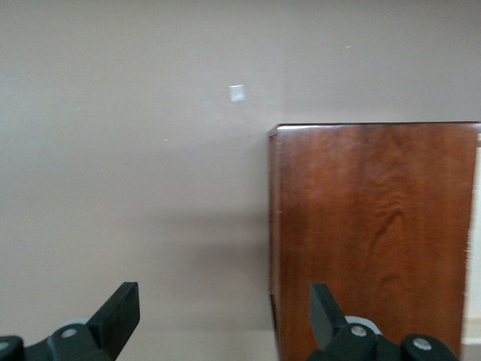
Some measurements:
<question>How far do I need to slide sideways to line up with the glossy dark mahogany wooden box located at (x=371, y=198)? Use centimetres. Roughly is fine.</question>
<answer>Right: 18 cm.</answer>
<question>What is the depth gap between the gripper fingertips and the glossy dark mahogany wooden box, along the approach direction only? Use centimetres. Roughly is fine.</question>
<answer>~22 cm.</answer>
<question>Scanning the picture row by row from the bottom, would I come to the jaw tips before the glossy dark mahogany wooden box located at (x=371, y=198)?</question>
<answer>Yes.</answer>
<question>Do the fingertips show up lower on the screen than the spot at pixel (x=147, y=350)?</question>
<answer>No.</answer>
